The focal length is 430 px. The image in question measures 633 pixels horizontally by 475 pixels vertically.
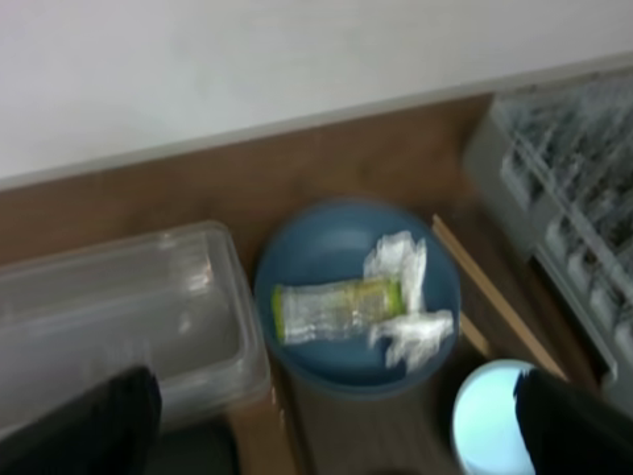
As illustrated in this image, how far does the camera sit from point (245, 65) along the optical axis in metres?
0.487

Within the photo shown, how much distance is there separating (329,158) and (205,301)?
0.241 metres

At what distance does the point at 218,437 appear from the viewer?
371mm

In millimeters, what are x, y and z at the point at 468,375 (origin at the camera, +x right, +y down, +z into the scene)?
(154, 139, 424)

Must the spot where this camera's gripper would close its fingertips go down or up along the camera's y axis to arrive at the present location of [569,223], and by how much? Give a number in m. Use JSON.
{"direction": "up", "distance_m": 0.048}

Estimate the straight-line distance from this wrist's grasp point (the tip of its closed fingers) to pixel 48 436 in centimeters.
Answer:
5.3

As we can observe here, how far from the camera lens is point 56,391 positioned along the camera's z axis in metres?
0.408

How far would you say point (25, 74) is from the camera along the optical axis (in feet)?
1.377

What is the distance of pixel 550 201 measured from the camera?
0.436 metres

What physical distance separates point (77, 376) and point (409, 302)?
0.326 m

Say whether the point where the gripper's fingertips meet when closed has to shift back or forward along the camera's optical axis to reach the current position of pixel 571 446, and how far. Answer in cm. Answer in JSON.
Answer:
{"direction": "back", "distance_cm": 1.8}

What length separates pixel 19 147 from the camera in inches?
18.93

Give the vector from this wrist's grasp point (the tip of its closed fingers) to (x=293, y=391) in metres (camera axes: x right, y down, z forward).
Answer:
(-0.026, 0.114, 0.318)

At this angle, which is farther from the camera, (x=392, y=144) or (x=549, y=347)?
(x=392, y=144)

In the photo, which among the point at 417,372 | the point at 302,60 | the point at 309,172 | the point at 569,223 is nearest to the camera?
the point at 417,372

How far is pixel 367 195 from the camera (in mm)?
534

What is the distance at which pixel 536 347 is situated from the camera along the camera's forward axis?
0.436m

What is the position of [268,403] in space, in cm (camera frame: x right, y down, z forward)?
(-4.5, 15.6, 40.7)

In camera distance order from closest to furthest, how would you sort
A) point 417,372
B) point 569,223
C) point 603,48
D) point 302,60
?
point 417,372 → point 569,223 → point 302,60 → point 603,48

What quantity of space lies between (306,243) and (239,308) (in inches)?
3.94

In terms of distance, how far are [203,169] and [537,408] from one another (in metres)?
0.512

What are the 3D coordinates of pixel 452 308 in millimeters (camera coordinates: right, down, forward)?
(133, 69, 411)

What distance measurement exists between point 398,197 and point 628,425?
0.480m

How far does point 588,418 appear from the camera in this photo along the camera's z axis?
71 millimetres

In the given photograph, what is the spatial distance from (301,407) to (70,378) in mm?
221

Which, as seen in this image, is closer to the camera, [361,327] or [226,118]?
[361,327]

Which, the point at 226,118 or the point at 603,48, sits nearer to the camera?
the point at 226,118
